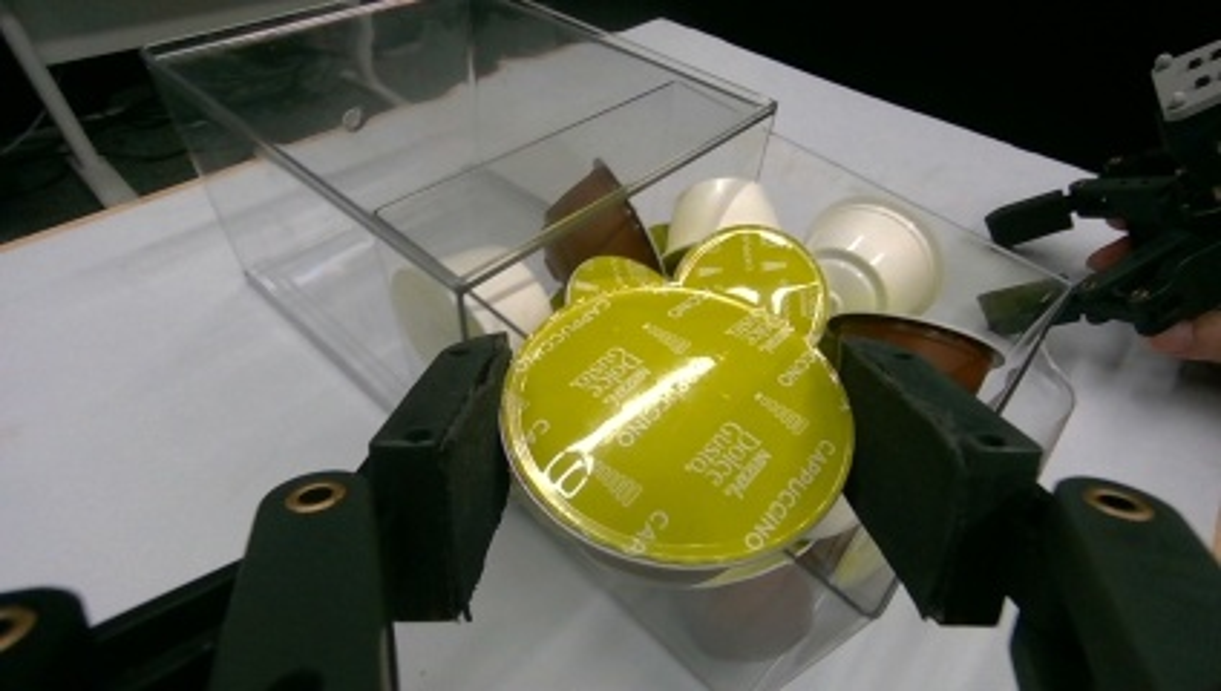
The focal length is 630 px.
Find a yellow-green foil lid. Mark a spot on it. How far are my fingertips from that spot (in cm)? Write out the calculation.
Where the fingertips would meet: pixel (664, 387), depth ≈ 11.4 cm
Yellow-green foil lid: pixel (675, 416), depth ≈ 9.4 cm
Forward = object depth − fingertip depth = 9.4 − 11.4 = -2.0 cm
Right of the fingertips ≈ 0.0 cm
Down from the fingertips ≈ 0.3 cm
Distance = √(forward² + right² + down²) = √((-2.0)² + 0.0² + 0.3²) = 2.0 cm
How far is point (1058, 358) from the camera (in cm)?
40.4
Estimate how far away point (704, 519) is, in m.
0.084
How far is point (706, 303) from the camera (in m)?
0.117
